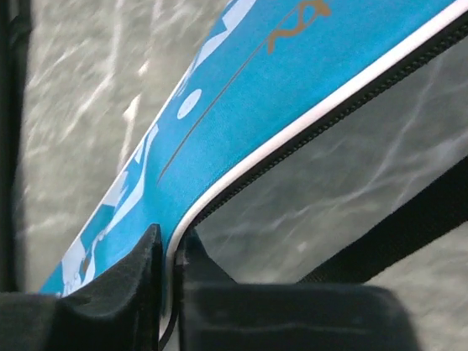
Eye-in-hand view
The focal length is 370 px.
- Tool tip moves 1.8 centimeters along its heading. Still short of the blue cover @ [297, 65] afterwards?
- yes
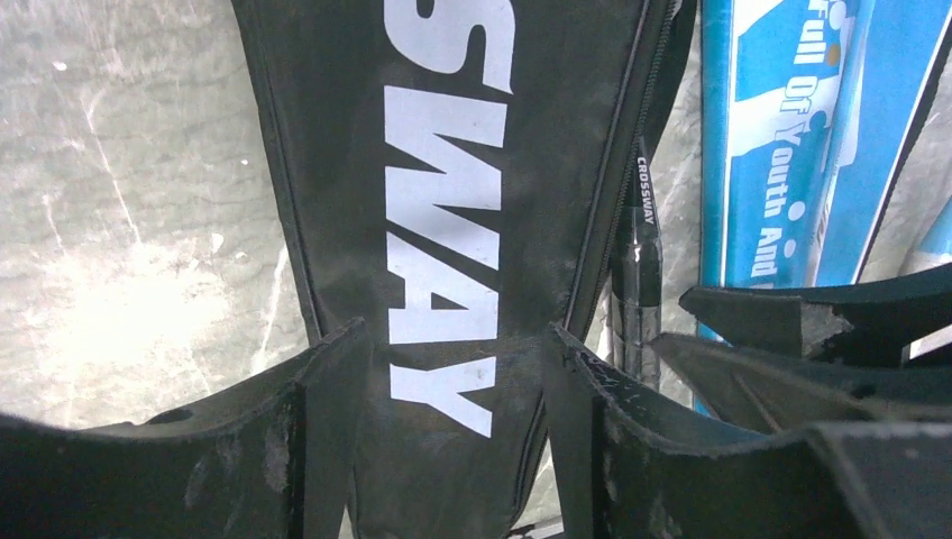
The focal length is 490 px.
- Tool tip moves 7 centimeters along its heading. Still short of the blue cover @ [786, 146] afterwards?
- yes
